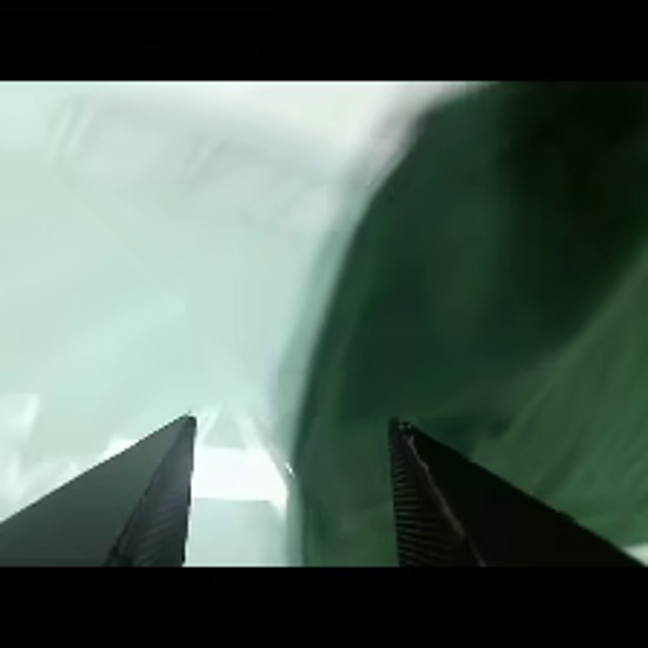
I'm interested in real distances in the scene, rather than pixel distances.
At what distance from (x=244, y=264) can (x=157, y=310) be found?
3.2 cm

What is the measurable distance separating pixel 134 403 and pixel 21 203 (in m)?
0.075

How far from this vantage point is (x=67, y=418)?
218 millimetres

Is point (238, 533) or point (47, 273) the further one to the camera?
point (238, 533)

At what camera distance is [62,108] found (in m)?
0.180

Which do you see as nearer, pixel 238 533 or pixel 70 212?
pixel 70 212

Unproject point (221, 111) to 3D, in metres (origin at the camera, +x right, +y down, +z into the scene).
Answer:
(-0.024, -0.065, 0.203)

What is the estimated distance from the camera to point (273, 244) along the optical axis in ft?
0.755

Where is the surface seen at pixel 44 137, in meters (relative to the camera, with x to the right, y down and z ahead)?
(-0.067, -0.052, 0.181)

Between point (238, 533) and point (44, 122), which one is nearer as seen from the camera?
point (44, 122)

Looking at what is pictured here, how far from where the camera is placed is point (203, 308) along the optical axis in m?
0.227

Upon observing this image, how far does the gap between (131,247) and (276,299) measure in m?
0.055

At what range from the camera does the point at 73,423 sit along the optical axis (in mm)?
220

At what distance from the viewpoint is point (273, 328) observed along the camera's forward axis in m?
0.244

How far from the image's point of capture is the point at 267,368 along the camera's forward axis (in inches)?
9.88

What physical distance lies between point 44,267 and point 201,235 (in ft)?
0.155

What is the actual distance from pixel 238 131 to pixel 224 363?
7.8 centimetres

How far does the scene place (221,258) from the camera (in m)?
0.223

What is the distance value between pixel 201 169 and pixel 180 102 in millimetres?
20

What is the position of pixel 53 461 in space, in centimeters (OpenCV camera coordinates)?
(-7.9, 4.0, 22.2)

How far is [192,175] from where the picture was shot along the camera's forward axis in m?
0.206
